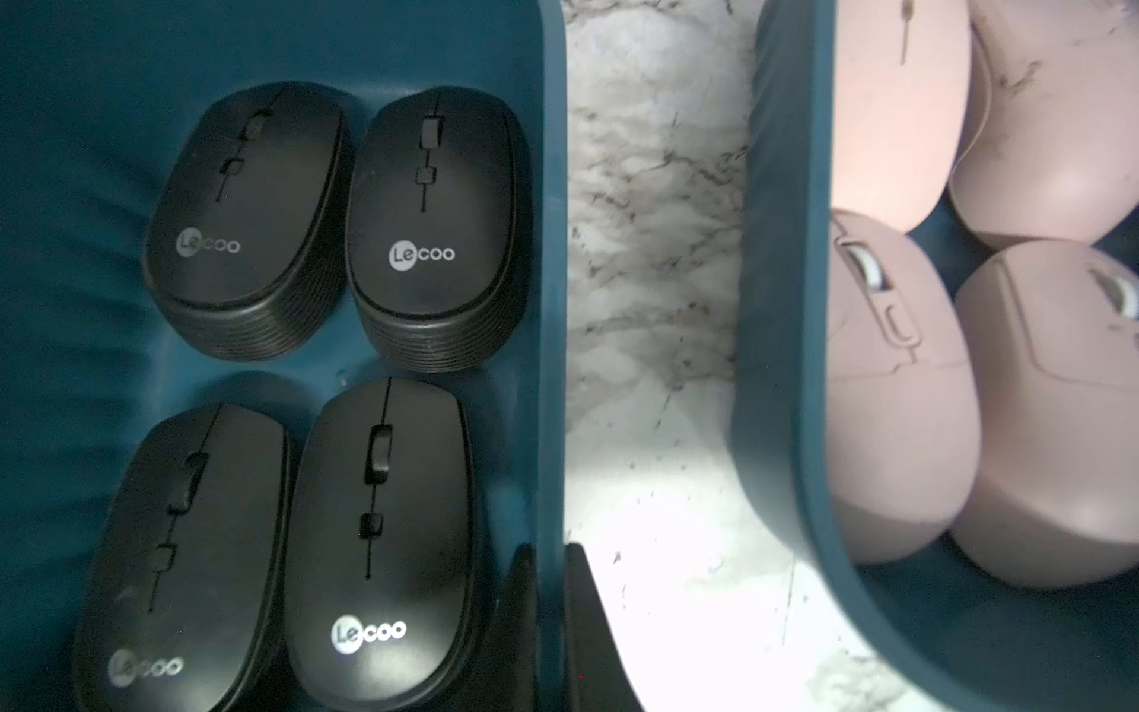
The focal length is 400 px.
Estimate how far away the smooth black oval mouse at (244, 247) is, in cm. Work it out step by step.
Actual size ≈ 8.4 cm
Endpoints: (236, 360), (257, 87)
Size in the image = √((257 − 236)² + (360 − 87)²) = 274 px
Distance = focal length × actual size ÷ size in the image = 400 × 8.4 ÷ 274 = 12.3 cm
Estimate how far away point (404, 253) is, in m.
0.115
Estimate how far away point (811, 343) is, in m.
0.084
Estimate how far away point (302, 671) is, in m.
0.101
